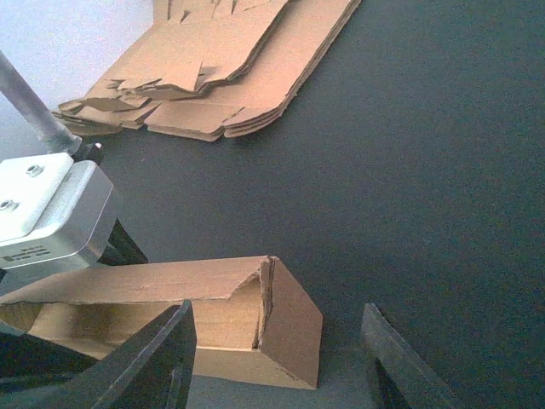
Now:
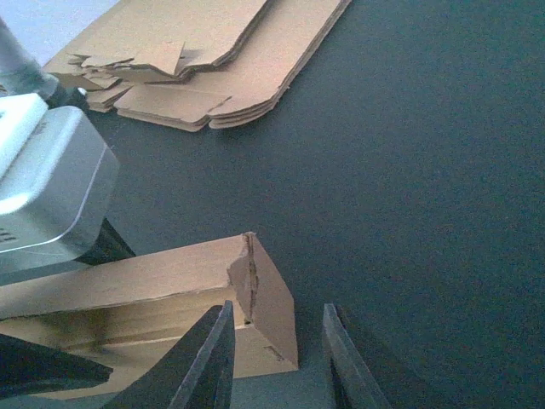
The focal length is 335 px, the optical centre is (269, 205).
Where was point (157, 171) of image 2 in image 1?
[180, 179]
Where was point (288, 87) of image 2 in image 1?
[295, 94]
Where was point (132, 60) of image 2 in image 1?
[159, 81]
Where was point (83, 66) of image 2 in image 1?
[119, 89]
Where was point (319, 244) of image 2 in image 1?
[321, 237]
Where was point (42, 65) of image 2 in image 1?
[85, 92]
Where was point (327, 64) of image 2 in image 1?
[332, 69]
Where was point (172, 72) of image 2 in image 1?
[192, 89]
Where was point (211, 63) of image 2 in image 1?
[226, 78]
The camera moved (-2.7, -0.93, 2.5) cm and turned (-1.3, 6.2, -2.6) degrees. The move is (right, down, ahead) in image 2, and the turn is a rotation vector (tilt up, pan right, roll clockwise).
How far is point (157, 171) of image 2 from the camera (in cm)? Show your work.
Match in image 1: (180, 179)
Lens distortion: small
With the camera's turn undone = (180, 179) rotated by (1.3, -6.2, 2.6) degrees = (141, 165)
Shift in x = 141 - 157 = -16 px
Pixels from centre = 141 - 269 = -128 px
Depth = (focal length * move right - pixels from centre * move ahead) / shift = (335 * (-2.7) - (-128) * 2.5) / (-16) = (-904.5 - (-320)) / (-16) = -584.5 / (-16) = 36.5 cm
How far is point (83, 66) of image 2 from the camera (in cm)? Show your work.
Match in image 1: (119, 89)
Lens distortion: small
With the camera's turn undone = (119, 89) rotated by (1.3, -6.2, 2.6) degrees = (78, 66)
Shift in x = 78 - 83 = -5 px, too small to triangulate
Estimated depth ≈ 51.5 cm
